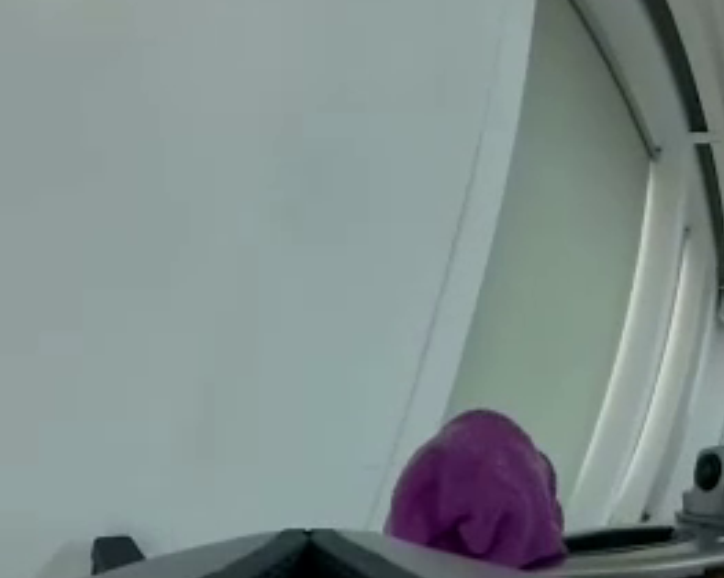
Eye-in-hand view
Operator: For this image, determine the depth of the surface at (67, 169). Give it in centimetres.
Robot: 31.9 centimetres.
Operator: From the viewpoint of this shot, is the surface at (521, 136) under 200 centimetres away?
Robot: Yes.
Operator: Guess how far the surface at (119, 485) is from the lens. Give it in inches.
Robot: 14.2 inches.
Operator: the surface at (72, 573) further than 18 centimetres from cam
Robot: Yes.
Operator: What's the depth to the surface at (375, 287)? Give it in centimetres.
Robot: 57.7 centimetres.
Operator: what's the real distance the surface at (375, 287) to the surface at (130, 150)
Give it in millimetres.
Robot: 352 millimetres.
